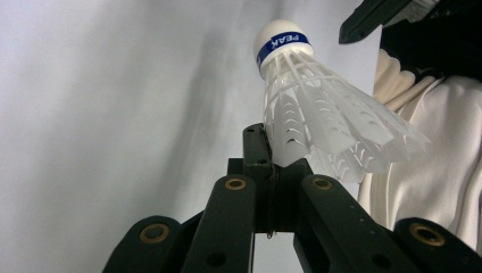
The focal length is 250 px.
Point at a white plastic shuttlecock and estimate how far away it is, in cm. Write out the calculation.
Location: (329, 124)
Opposite edges: (278, 164), (348, 83)
Span in the image = √((348 − 278)² + (164 − 83)²) = 107 px
Physical span ≈ 3.8 cm
Depth = focal length × physical span ÷ span in the image = 250 × 3.8 ÷ 107 = 8.9 cm
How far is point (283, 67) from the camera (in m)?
0.092
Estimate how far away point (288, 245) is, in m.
0.181
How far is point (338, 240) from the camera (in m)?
0.053
